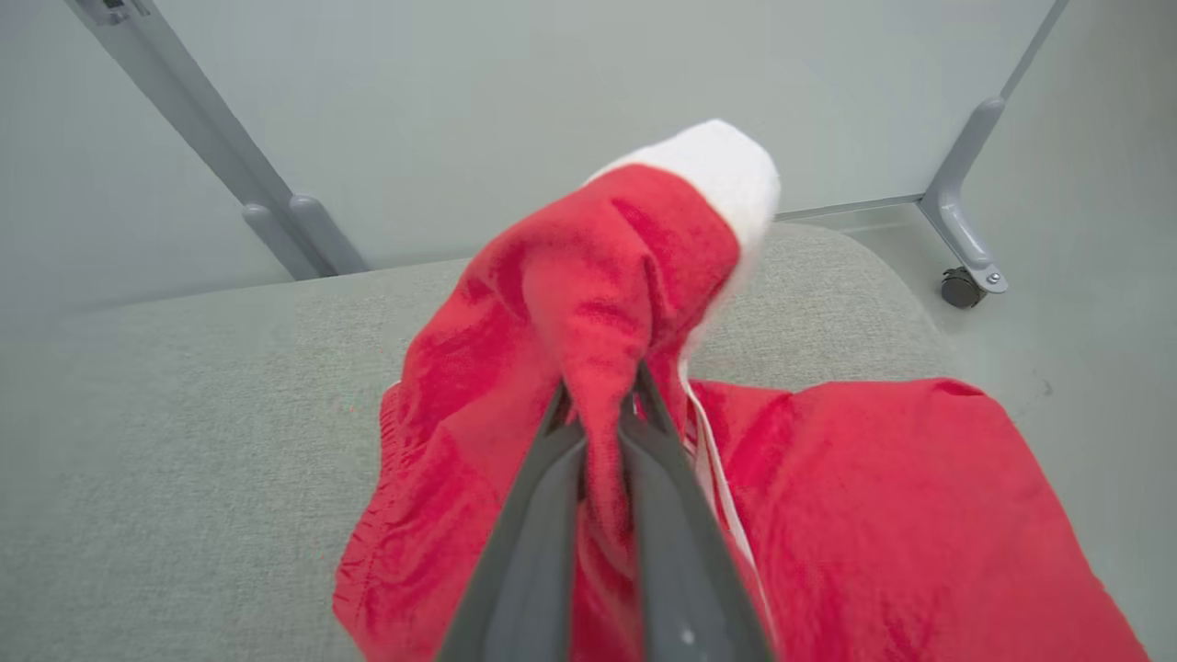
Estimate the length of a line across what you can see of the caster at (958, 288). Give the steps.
True size ~ 7.0 cm
Edges: (944, 272), (974, 306)
Size in pixels = sqrt((974 - 944)**2 + (306 - 272)**2) = 45 px
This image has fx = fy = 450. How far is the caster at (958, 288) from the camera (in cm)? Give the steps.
Distance = focal length * true size / size in pixels = 450 * 7.0 / 45 = 70.0 cm
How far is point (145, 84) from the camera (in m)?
0.47
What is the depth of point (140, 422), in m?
0.26
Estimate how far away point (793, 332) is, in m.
0.28
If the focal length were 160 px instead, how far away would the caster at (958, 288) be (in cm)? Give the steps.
Distance = focal length * true size / size in pixels = 160 * 7.0 / 45 = 24.9 cm
